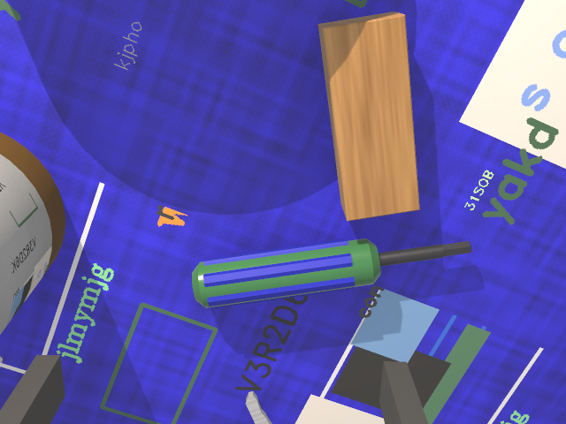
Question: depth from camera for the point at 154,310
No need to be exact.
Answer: Estimated at 23 cm.

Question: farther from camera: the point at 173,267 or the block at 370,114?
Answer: Probably the point at 173,267.

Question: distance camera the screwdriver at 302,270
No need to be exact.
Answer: Maybe 21 cm.

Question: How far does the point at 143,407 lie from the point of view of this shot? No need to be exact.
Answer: That's 25 cm.

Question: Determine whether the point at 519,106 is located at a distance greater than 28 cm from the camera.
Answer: No

